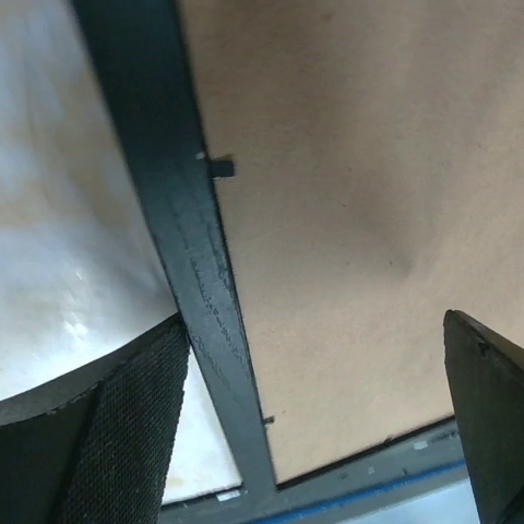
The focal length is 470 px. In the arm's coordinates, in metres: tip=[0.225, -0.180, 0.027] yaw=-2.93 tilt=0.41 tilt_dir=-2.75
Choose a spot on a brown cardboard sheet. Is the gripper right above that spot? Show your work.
Brown cardboard sheet: at (502, 153)
Where the gripper would land: (304, 295)
Offset right in the image ≈ 0.064 m
Offset up in the image ≈ 0.041 m
Image right, in the arm's axes = (cos(yaw), sin(yaw)) = (cos(-2.93), sin(-2.93)) = (-0.978, -0.210)
Image up, in the arm's axes = (-sin(yaw), cos(yaw)) = (0.210, -0.978)
Move = offset right * image right + offset up * image up = 0.064 * (-0.978, -0.210) + 0.041 * (0.210, -0.978) = (-0.054, -0.054) m
New position = tip + move = (0.225, -0.180) + (-0.054, -0.054) = (0.171, -0.234) m
Length of the move = sqrt((-0.054)^2 + (-0.054)^2) = 0.076 m
Lined up (within 0.02 m)? 0.076 >= 0.02, so no
